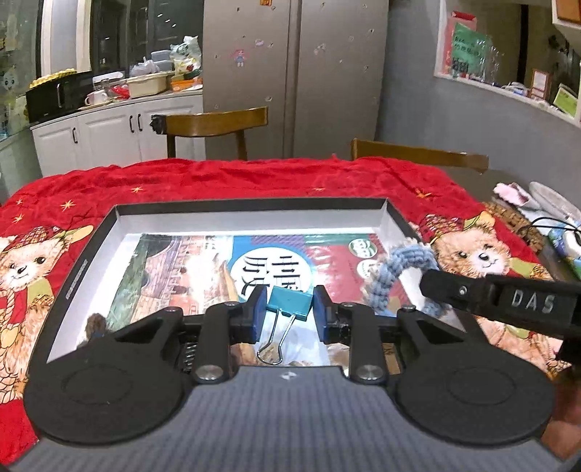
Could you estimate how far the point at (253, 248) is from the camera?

Relative to the camera, the point at (253, 248) sits at a depth of 270mm.

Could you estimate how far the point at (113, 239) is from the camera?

Relative to the camera, the point at (113, 239) sits at a depth of 252mm.

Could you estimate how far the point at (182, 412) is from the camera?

Relative to the camera, the point at (182, 412) sits at a depth of 45mm.

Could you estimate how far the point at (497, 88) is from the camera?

Relative to the camera, the point at (497, 88) sits at a depth of 656mm.

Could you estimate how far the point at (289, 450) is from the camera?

Relative to the camera, the point at (289, 450) sits at a depth of 38mm.

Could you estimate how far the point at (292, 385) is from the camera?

Relative to the camera, the point at (292, 385) sits at a depth of 55mm.

